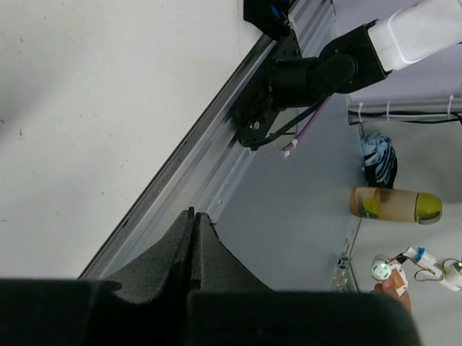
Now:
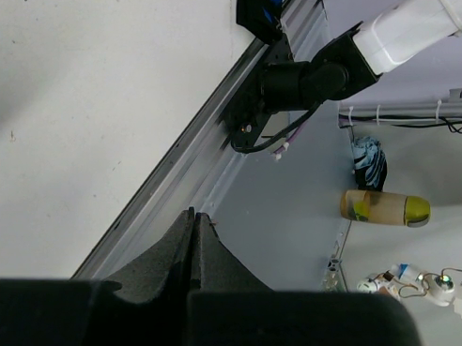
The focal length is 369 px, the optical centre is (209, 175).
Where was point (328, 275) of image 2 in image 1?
[337, 272]
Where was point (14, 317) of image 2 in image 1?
on the gripper
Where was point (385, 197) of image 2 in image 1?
[396, 194]
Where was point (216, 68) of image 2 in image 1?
[223, 65]
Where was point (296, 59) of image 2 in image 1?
[304, 55]
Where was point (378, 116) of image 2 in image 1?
[389, 112]
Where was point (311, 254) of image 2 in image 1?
[320, 252]
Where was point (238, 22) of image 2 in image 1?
[245, 19]
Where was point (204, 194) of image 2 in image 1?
[212, 192]
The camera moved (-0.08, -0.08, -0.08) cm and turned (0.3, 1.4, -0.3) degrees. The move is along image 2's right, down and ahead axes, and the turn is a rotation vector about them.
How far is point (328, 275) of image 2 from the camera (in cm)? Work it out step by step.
Same point in image 1: (337, 272)
Lens distortion: small
Without the rotation = (337, 272) rotated by (-0.3, -1.4, 0.3) degrees = (327, 274)
Shift in x = 327 - 328 = -1 px, too small to triangulate
Depth: about 79.8 cm
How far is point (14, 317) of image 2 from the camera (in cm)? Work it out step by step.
Same point in image 1: it moves with the camera, so can't triangulate
Depth: about 3.1 cm
